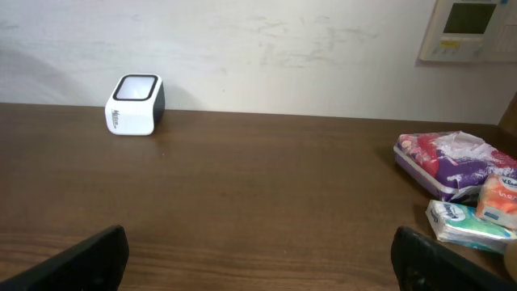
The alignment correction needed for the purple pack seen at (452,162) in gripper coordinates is 265 millimeters right and 97 millimeters down.
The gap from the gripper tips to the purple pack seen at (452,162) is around 372 millimeters.
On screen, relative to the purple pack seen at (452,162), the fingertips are lower.
